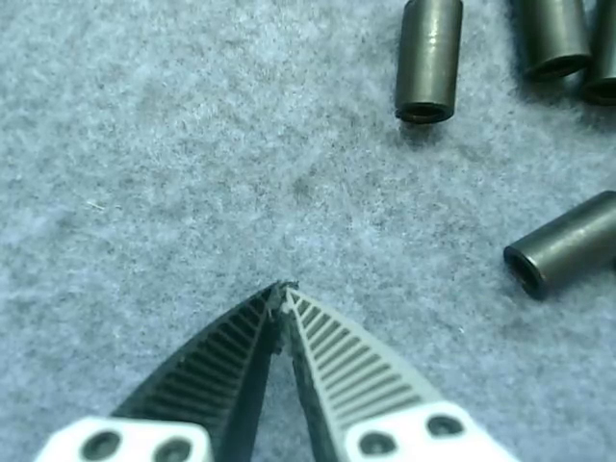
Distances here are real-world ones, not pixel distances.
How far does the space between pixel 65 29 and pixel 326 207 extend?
0.11m

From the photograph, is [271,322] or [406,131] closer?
[271,322]

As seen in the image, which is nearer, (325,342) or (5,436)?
(325,342)

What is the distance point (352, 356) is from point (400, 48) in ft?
0.31

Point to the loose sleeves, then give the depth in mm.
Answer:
(428, 60), 127 mm

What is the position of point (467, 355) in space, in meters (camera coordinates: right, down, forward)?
(0.048, 0.038, 0.132)

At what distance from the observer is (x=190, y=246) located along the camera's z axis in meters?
0.14

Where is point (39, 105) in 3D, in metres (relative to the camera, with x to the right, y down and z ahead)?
(-0.090, -0.042, 0.145)

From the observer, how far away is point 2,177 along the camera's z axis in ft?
0.47

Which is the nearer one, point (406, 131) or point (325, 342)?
point (325, 342)

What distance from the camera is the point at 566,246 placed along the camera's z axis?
0.12 m

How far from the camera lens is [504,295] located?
134 millimetres

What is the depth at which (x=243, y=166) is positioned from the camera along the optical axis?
141 mm

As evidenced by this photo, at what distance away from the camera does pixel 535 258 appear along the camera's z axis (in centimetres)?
12.0

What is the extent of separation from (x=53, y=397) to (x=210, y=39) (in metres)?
0.12

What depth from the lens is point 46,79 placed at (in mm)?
146

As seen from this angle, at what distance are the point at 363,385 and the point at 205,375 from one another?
3.3cm

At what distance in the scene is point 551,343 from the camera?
0.13 meters
